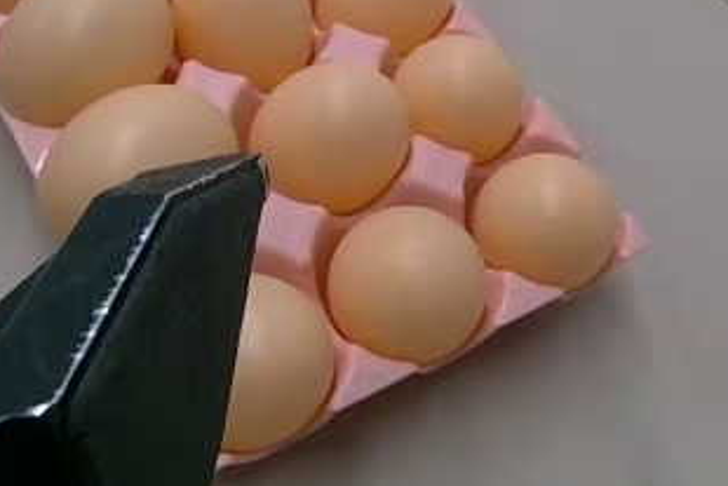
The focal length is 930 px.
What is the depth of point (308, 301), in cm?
21.1
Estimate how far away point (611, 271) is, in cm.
28.0
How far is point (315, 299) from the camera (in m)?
0.223
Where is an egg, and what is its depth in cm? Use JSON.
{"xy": [405, 282], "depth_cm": 21.5}
